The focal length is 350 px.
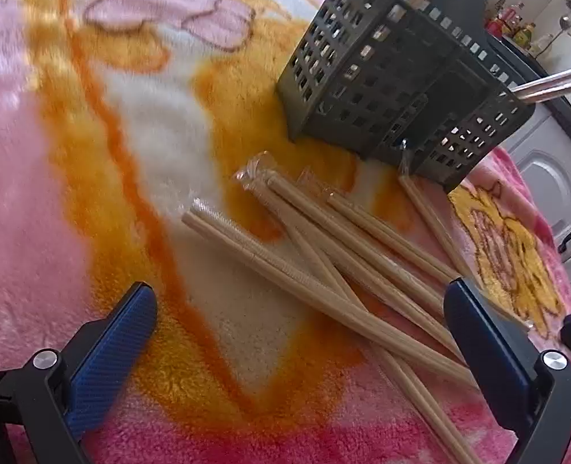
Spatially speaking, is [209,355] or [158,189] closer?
[209,355]

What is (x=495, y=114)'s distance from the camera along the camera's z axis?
0.225 meters

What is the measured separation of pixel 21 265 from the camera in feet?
0.310

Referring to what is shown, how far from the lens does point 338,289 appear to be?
16.2 cm

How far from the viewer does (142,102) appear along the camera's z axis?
6.42 inches

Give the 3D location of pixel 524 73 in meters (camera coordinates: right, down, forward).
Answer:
(0.745, -0.469, 0.825)

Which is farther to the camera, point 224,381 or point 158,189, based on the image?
point 158,189

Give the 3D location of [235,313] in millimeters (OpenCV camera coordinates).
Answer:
(-19, 31, 131)

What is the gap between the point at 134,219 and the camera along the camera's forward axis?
0.129m

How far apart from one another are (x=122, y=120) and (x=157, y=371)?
0.114 m

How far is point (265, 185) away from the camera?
0.538 ft

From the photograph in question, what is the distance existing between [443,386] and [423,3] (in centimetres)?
25.7

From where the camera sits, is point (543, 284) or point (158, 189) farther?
point (543, 284)

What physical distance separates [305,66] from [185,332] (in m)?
0.177

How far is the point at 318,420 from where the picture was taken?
0.399 feet

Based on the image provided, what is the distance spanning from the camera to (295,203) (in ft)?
0.556

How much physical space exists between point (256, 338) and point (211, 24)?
9.63 inches
